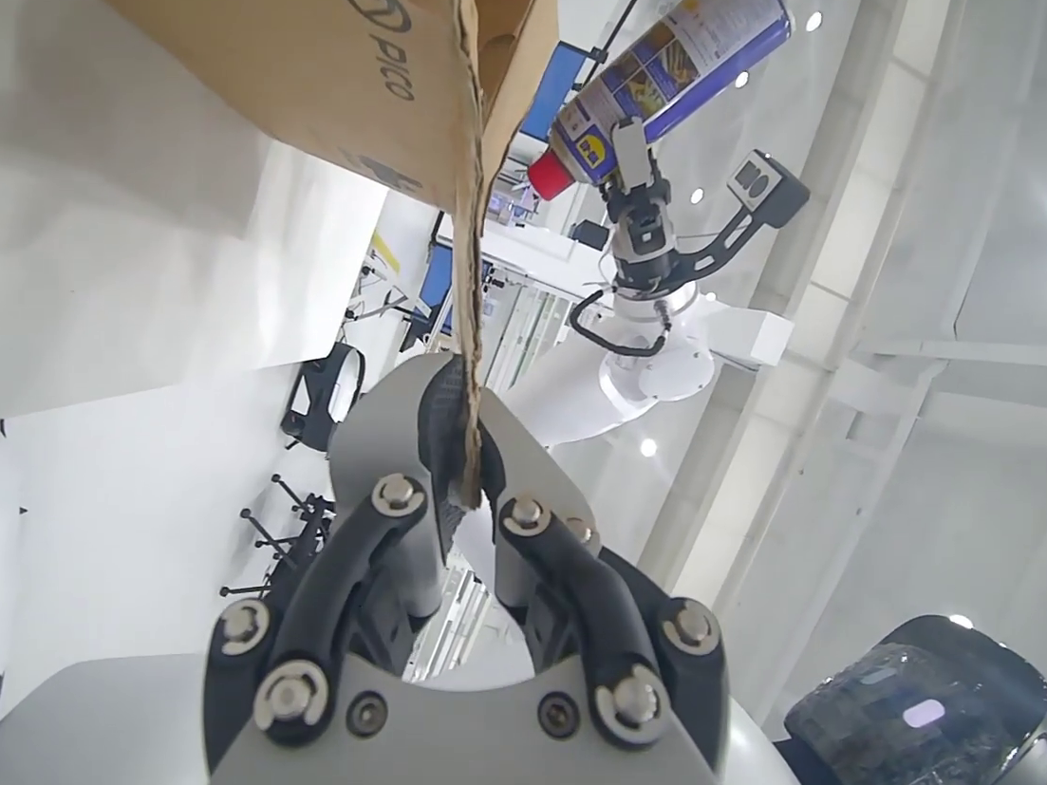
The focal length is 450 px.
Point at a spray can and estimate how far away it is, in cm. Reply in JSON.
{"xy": [734, 18], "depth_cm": 26.7}
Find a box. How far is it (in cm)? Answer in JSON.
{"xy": [333, 18], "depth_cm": 12.7}
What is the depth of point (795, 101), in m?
4.846
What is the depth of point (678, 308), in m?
0.417
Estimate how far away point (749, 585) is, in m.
5.260
